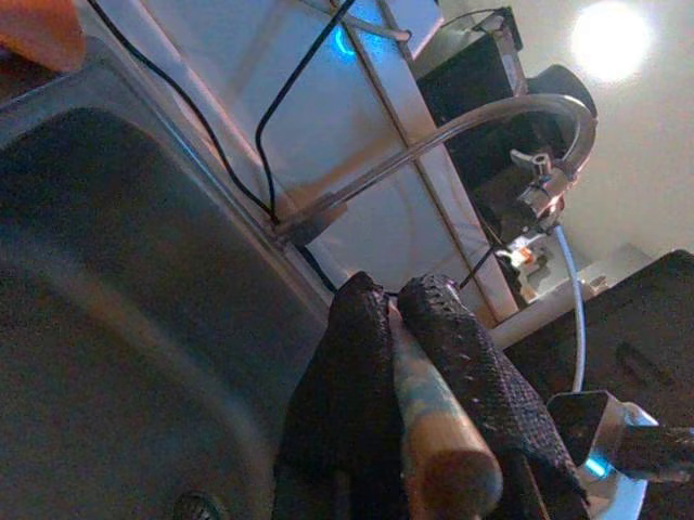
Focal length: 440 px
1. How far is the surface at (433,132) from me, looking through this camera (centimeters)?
46.3 cm.
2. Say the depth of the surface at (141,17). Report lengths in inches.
15.7 in.
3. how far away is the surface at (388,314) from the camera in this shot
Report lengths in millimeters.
79 mm.
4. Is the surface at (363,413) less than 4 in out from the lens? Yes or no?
Yes.
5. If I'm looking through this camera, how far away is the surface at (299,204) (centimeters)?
54.0 cm.
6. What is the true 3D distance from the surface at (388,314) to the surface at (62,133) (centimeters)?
29.8 cm.
